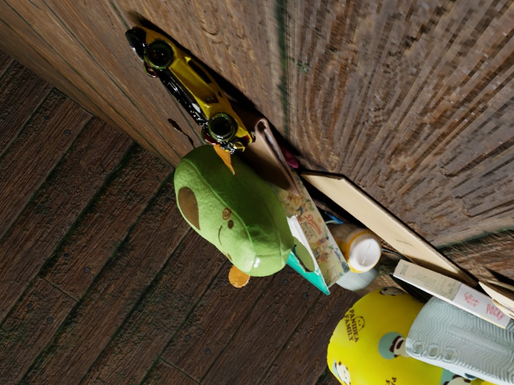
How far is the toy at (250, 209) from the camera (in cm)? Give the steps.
Opposite edges: (212, 147), (319, 288)
Physical size ~ 20.4 cm
Size in the image = sqrt((319 - 212)**2 + (288 - 147)**2) = 177 px
Focal length ~ 680 px
Distance = focal length * physical size / size in the image = 680 * 20.4 / 177 = 78.4 cm
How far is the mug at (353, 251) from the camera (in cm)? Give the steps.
Opposite edges: (334, 216), (347, 289)
Physical size ~ 11.9 cm
Size in the image = sqrt((347 - 334)**2 + (289 - 216)**2) = 74 px
Distance = focal length * physical size / size in the image = 680 * 11.9 / 74 = 109.4 cm
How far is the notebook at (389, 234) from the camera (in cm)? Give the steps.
Opposite edges: (321, 172), (467, 283)
Physical size ~ 21.7 cm
Size in the image = sqrt((467 - 321)**2 + (283 - 172)**2) = 183 px
Distance = focal length * physical size / size in the image = 680 * 21.7 / 183 = 80.6 cm
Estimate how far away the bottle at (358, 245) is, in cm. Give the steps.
Opposite edges: (340, 223), (366, 272)
Physical size ~ 7.7 cm
Size in the image = sqrt((366 - 340)**2 + (272 - 223)**2) = 55 px
Distance = focal length * physical size / size in the image = 680 * 7.7 / 55 = 95.2 cm
